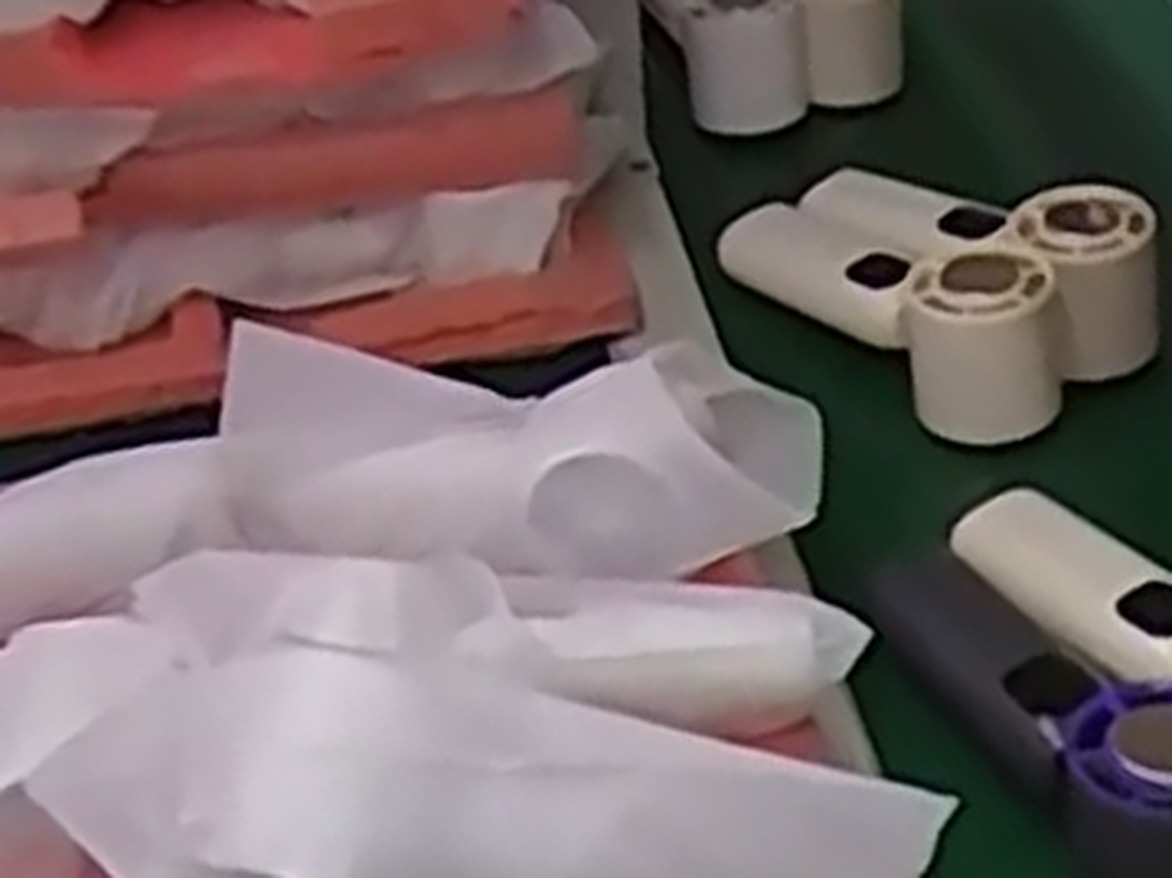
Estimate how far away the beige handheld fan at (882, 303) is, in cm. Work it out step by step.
Edge pixels: (717, 261), (1058, 329)
Physical size: about 13.3 cm
Apparent size = sqrt((1058 - 717)^2 + (329 - 261)^2) = 348 px
Focal length: about 1920 px
Distance = focal length * physical size / apparent size = 1920 * 13.3 / 348 = 73.4 cm
